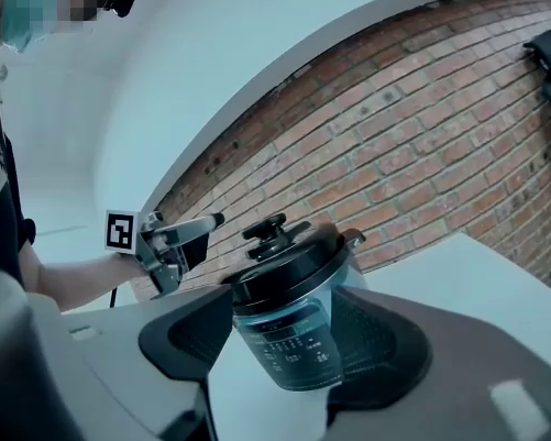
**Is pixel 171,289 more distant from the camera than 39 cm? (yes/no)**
no

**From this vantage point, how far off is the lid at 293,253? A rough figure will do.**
22 cm

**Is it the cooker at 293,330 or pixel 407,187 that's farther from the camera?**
pixel 407,187

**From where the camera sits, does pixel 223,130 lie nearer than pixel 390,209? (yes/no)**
no

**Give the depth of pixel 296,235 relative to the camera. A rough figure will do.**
29 cm

